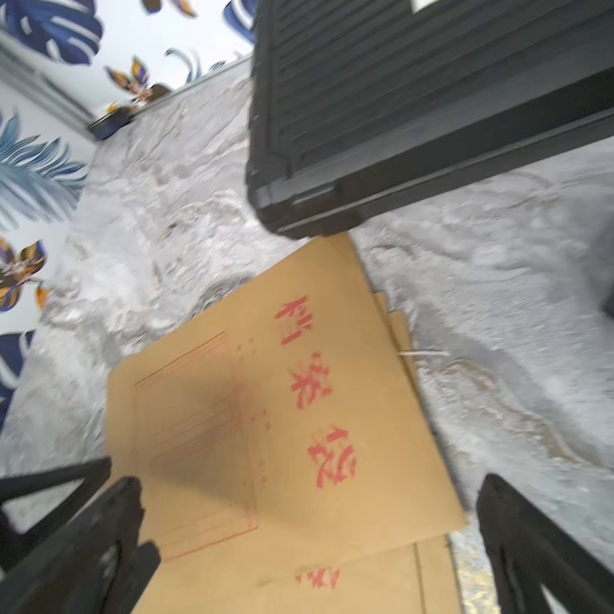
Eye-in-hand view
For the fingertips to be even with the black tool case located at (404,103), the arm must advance 21.8 cm.
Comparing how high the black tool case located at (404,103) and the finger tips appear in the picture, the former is higher.
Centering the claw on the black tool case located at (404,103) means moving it 6.4 cm right and 9.6 cm up.
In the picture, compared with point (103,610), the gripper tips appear higher.
